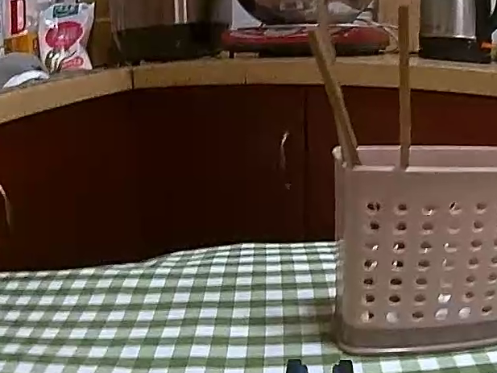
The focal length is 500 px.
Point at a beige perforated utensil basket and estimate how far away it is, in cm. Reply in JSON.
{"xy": [452, 245], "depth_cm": 33.9}
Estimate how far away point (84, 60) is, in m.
0.999
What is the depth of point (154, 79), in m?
0.842
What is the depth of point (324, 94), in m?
0.771
